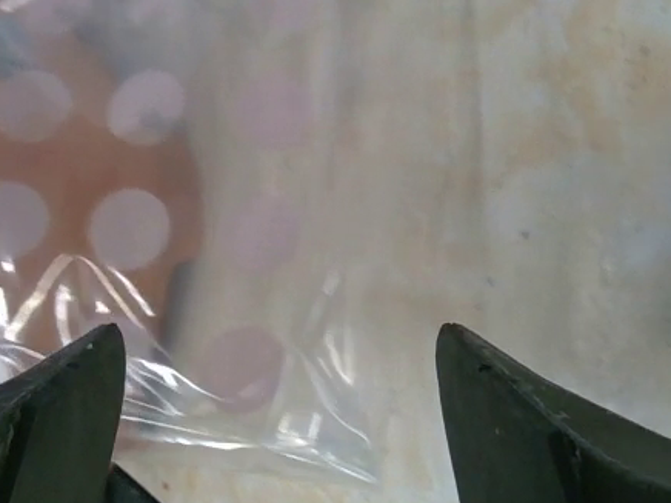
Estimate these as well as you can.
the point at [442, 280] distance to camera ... 21 cm
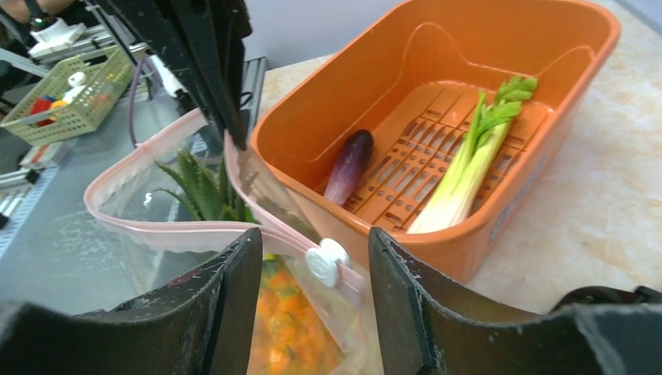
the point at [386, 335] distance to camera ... 11 cm
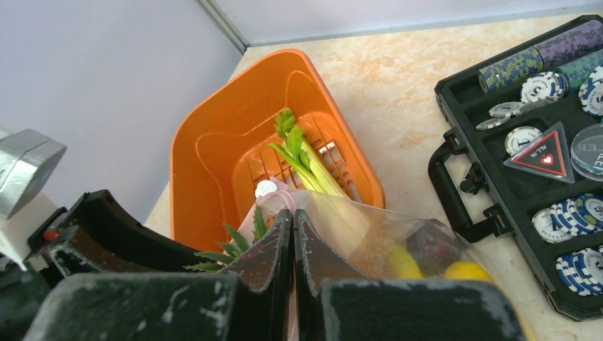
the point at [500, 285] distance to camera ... 35 cm
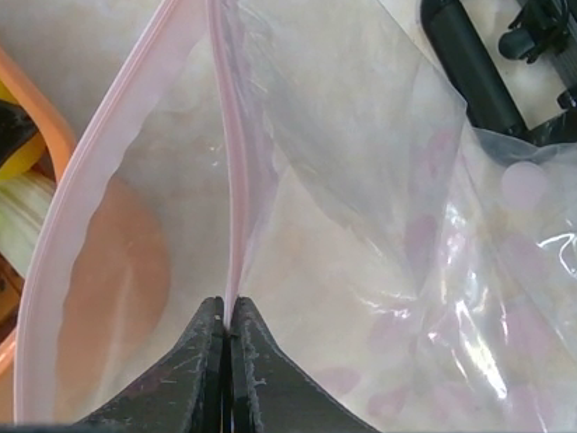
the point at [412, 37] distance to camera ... 40 cm
